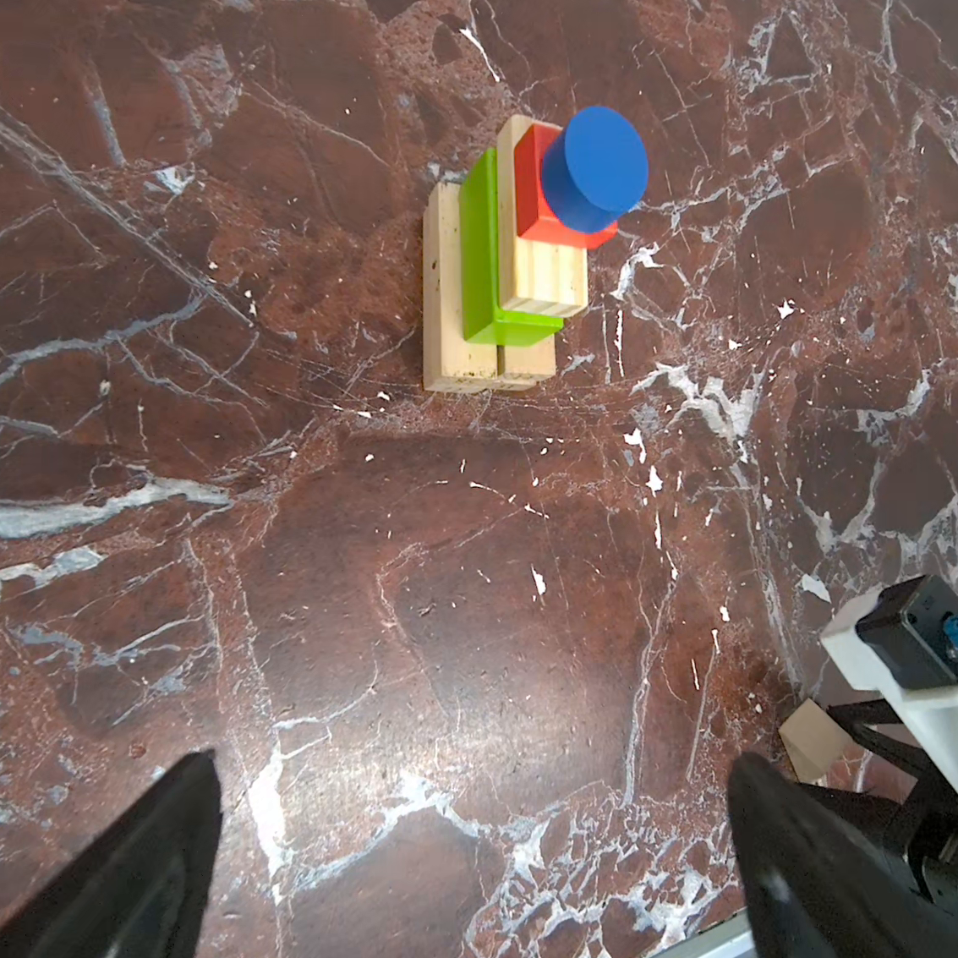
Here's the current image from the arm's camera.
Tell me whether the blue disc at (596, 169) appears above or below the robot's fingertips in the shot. Above
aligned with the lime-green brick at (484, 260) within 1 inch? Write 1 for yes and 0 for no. 0
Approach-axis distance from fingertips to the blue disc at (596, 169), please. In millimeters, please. Around 128 millimeters
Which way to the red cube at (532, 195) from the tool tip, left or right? Right
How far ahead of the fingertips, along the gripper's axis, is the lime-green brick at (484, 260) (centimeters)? Around 16 centimeters
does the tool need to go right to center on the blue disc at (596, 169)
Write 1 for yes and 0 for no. 1
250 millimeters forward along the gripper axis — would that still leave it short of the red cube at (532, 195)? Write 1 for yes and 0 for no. 0
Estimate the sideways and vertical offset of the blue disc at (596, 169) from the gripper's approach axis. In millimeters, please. Right by 37 millimeters, then up by 85 millimeters
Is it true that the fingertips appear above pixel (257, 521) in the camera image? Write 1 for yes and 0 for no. 0
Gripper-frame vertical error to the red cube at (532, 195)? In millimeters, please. Up by 78 millimeters
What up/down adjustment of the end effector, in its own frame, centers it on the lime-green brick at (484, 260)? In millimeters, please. Up by 56 millimeters
